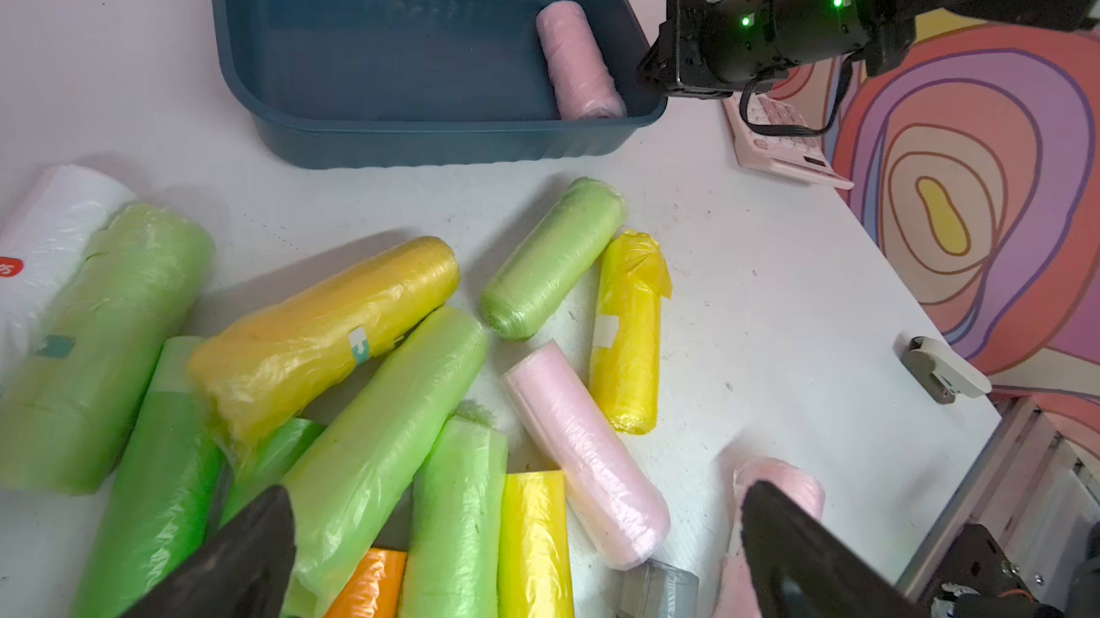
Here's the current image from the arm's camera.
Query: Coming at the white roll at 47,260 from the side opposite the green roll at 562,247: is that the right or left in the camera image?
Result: left
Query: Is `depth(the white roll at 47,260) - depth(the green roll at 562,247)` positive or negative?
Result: negative
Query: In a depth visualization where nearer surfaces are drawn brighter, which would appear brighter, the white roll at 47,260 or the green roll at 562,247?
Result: the white roll
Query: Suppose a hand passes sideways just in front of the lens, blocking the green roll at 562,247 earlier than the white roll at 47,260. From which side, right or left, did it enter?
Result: right
